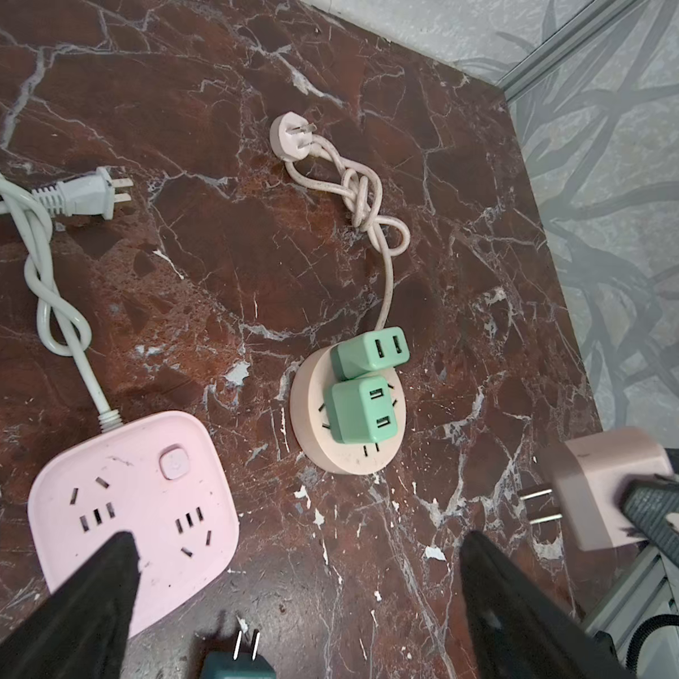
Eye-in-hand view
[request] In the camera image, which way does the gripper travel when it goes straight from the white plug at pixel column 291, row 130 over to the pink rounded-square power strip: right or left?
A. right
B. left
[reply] B
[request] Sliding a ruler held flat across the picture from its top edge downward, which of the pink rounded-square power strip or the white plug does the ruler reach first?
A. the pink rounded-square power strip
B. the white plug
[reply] B
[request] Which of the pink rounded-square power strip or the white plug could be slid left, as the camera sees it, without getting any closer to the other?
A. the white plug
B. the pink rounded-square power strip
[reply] B
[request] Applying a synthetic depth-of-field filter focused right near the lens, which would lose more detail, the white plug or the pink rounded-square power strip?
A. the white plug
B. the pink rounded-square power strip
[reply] A
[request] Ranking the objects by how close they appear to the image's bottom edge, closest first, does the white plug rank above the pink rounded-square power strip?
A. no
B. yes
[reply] A
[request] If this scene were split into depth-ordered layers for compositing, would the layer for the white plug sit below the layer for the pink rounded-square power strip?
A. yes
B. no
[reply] A
